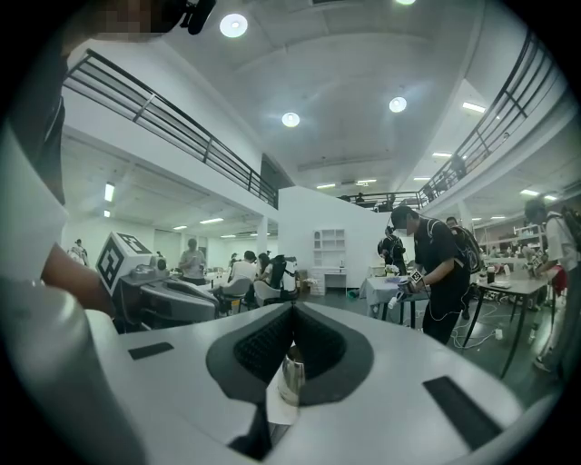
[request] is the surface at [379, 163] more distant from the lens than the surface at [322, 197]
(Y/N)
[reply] Y
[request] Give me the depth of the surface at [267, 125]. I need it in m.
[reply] 4.31
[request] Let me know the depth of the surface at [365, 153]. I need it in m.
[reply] 5.79
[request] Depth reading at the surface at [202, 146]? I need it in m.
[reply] 2.60
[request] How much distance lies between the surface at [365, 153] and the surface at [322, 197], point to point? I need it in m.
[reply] 3.85
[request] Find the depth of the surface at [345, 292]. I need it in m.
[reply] 3.90
